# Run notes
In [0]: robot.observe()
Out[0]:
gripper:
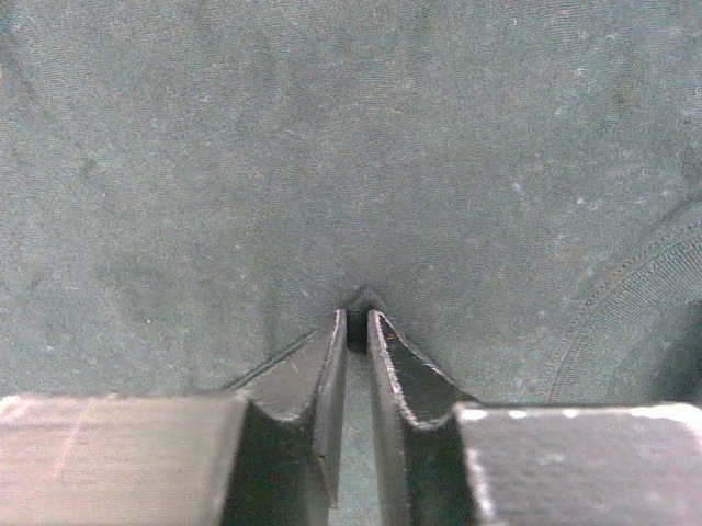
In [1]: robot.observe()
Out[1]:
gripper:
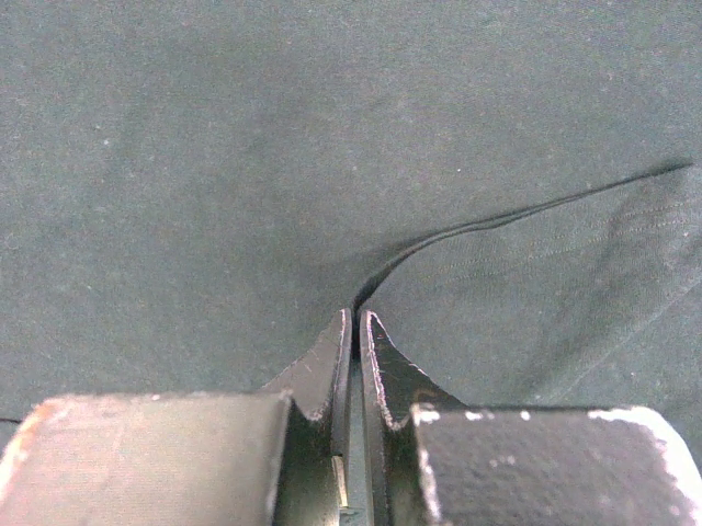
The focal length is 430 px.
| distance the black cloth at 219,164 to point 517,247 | 5 inches |
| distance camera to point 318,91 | 6 inches |
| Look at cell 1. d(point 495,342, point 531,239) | 2 inches |
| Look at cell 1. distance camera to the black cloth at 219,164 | 7 inches |
